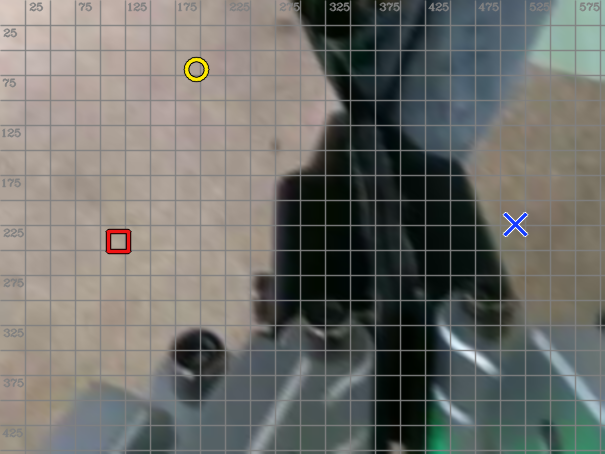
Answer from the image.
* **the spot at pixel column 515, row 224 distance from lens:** 44.0 cm.
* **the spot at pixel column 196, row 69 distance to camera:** 51.9 cm.
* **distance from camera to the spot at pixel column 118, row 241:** 48.4 cm.
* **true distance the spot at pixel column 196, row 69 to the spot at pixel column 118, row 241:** 12.3 cm.
